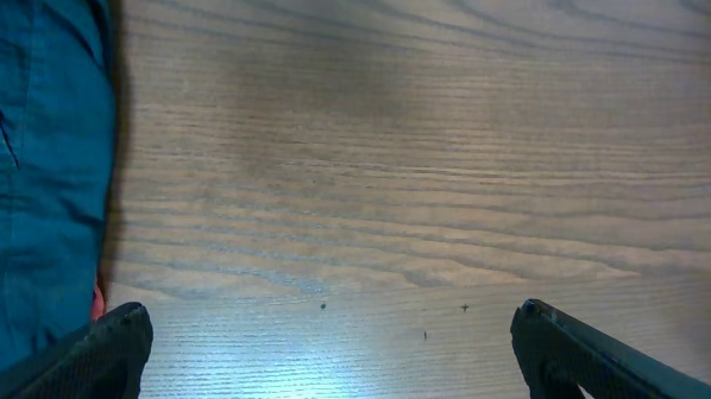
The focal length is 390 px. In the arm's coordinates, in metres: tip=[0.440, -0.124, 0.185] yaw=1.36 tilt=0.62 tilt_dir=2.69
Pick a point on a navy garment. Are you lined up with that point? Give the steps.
Navy garment: pixel (30, 54)
Where the gripper would land if lowered straight down: (285, 269)
Error right in the image ≈ -0.160 m
Error up in the image ≈ 0.129 m
Image right, in the arm's axes = (cos(yaw), sin(yaw)) = (cos(1.36), sin(1.36)) = (0.209, 0.978)
Image up, in the arm's axes = (-sin(yaw), cos(yaw)) = (-0.978, 0.209)
Move = error right × image right + error up × image up = -0.160 × (0.209, 0.978) + 0.129 × (-0.978, 0.209) = (-0.160, -0.130) m
New position = tip + move = (0.440, -0.124) + (-0.160, -0.130) = (0.280, -0.254) m
Distance to move = √((-0.160)² + (-0.130)²) = 0.206 m
Lined up (within 0.02 m)? 0.206 ≥ 0.02, so no
